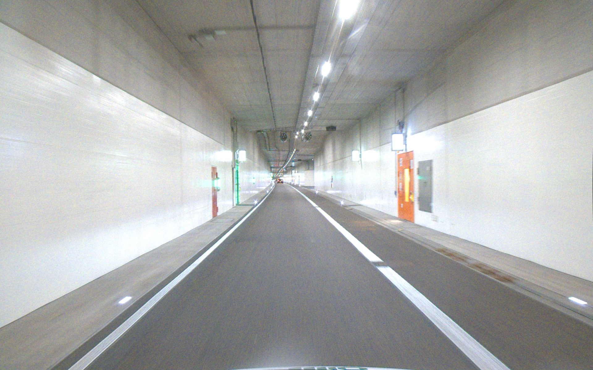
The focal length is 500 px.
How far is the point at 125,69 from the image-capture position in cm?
914

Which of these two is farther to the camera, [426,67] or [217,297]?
[426,67]

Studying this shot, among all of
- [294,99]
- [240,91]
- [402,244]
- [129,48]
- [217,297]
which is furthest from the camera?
[294,99]

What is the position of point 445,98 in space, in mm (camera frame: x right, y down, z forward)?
(4085, -2251, 14144)

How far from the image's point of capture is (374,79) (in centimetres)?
1826

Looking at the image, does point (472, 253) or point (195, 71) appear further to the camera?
point (195, 71)

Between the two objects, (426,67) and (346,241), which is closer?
(346,241)

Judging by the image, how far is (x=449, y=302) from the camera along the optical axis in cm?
634

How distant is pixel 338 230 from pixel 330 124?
19389mm

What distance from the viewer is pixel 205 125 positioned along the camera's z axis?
18.1 meters

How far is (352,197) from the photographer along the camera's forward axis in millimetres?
34311

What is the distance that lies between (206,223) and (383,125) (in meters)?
10.2

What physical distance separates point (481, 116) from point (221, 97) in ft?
41.6

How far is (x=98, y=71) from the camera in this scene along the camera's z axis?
785 cm

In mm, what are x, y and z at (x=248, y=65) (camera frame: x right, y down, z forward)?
(-1647, -3492, 15637)

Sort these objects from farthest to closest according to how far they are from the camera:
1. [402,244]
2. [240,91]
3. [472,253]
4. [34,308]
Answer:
[240,91] → [402,244] → [472,253] → [34,308]

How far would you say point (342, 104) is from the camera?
24.1 meters

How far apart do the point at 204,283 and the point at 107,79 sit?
3588 millimetres

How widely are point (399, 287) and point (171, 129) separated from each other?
7.66 meters

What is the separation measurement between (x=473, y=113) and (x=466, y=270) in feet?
15.3

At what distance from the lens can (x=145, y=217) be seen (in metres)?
10.2

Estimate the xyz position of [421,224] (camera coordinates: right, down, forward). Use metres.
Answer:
(4.09, 1.37, 17.03)

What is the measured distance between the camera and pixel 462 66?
12820 mm
